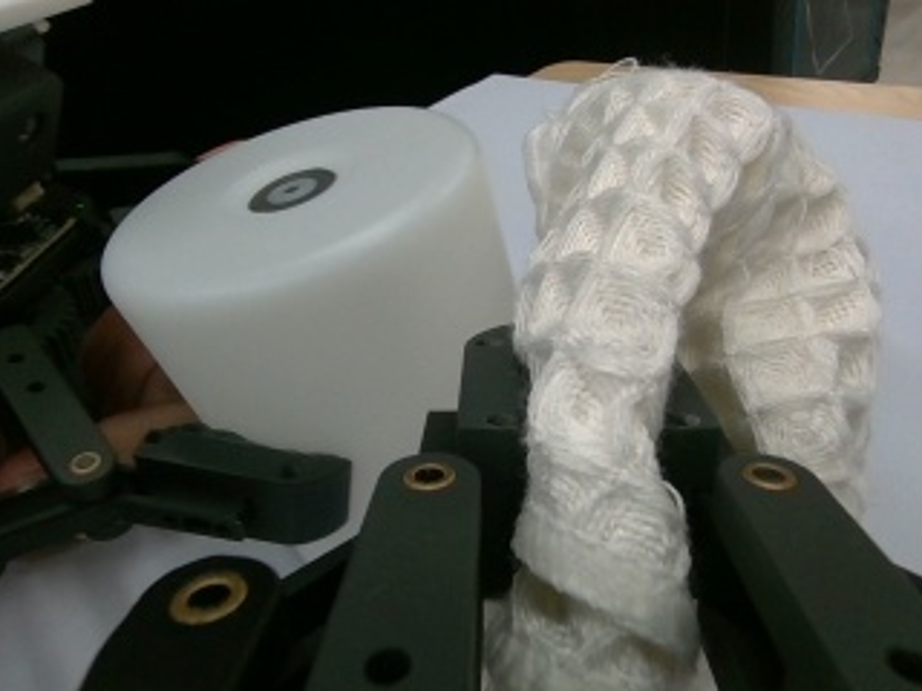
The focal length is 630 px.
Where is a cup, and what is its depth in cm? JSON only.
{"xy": [306, 274], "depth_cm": 11.1}
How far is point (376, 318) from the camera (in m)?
0.12
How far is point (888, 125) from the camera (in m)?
0.34
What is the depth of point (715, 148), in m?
0.09
